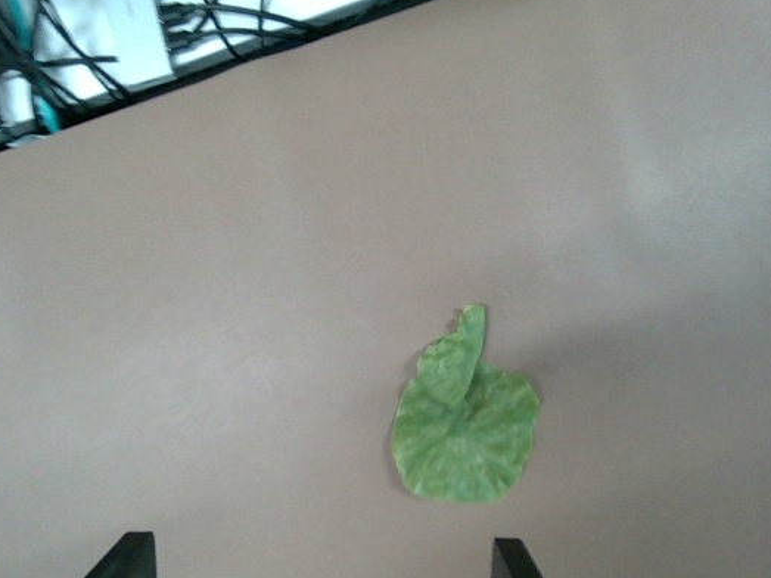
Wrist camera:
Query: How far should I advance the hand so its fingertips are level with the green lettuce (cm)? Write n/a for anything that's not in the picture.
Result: 26.6
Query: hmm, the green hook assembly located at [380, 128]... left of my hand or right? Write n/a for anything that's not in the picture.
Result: n/a
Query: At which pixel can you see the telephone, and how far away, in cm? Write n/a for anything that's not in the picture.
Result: n/a
